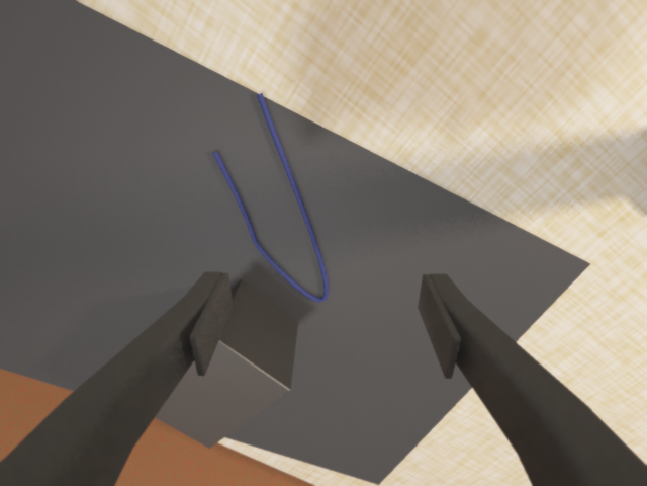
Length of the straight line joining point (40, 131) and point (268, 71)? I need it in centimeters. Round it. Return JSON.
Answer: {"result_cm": 15}
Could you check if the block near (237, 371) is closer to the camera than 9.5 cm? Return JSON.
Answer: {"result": false}
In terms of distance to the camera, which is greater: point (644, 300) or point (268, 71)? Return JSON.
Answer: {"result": "point (644, 300)"}
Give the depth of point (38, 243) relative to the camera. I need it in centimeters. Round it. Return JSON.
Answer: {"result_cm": 26}
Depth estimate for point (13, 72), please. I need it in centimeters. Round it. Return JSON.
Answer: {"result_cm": 21}
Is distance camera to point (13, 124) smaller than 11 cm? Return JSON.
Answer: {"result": false}
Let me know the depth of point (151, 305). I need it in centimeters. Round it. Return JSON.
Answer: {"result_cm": 28}
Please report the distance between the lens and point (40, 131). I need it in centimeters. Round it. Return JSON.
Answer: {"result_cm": 22}
